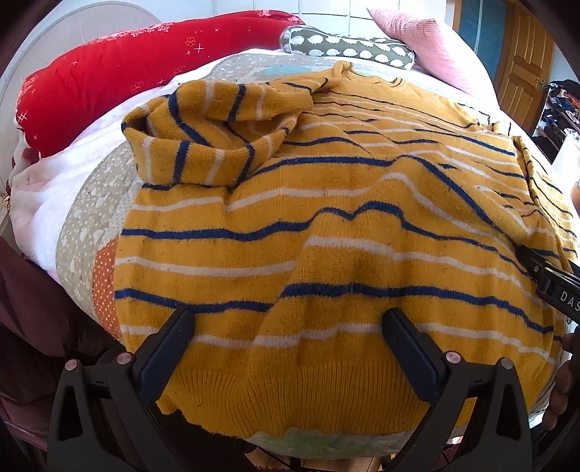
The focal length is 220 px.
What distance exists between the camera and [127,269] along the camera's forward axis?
0.111 m

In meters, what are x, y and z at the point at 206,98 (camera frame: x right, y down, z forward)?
(-0.047, -0.084, 0.103)

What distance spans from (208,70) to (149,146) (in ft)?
1.710

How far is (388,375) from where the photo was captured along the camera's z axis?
83mm

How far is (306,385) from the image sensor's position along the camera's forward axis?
0.084m

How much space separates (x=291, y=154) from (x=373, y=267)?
11.5 centimetres

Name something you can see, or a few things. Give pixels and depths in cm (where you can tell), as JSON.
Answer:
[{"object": "red bolster", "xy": [108, 80]}, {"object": "patterned bolster", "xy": [347, 45]}, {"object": "mustard sweater", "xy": [326, 225], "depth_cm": 9.6}]

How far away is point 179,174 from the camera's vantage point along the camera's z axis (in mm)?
116

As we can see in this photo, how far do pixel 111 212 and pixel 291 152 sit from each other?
16.2cm

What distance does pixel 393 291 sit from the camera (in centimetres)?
9.7

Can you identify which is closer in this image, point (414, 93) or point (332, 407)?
point (332, 407)

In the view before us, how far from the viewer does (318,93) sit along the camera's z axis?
24.6 cm

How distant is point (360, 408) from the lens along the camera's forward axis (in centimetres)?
7.8

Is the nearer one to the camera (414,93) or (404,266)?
(404,266)

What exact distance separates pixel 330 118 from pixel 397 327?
20.9 cm

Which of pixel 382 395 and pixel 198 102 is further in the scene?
pixel 198 102

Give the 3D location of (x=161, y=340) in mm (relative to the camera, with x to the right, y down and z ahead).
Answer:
(-51, 38, 73)

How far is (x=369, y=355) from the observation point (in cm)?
8.8
